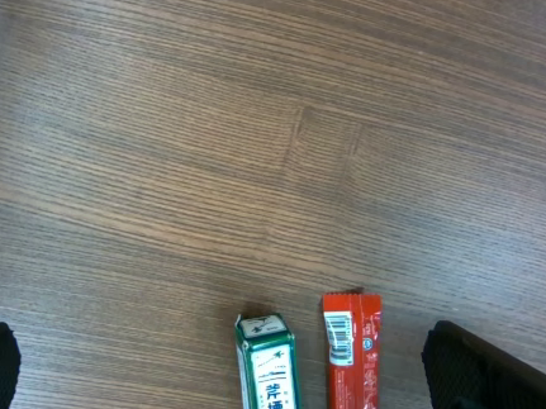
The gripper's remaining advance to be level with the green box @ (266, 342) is 9 centimeters.
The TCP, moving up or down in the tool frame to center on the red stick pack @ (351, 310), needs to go 10 centimeters down.
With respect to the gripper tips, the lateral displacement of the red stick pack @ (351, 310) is 8 centimeters right.
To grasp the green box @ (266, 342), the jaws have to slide right.
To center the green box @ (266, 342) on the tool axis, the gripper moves 2 centimeters right and 9 centimeters down.
